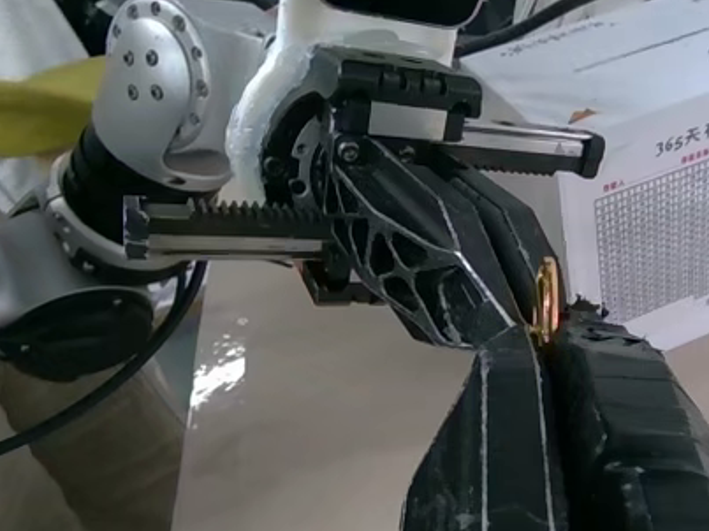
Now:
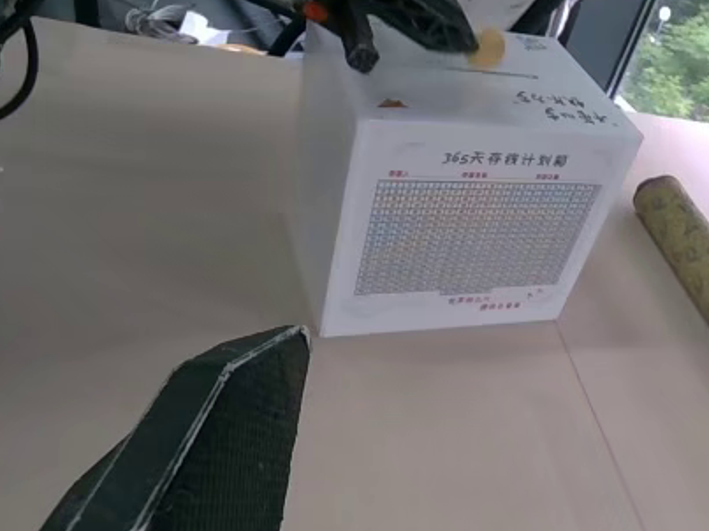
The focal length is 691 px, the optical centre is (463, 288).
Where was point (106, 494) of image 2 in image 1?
on the gripper
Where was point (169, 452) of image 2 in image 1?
on the gripper
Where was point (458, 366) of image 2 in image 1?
out of view
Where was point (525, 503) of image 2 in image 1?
out of view
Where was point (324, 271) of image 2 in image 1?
hidden
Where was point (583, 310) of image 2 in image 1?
out of view
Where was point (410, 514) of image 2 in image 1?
out of view
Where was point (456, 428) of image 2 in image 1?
out of view
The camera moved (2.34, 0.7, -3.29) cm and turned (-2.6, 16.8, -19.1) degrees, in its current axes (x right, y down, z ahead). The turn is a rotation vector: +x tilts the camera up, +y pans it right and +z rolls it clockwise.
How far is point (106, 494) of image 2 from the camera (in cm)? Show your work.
In image 1: it moves with the camera, so can't triangulate
Depth by eye ≈ 6.1 cm
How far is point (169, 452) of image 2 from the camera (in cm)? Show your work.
In image 1: it moves with the camera, so can't triangulate
Depth by eye ≈ 6.5 cm
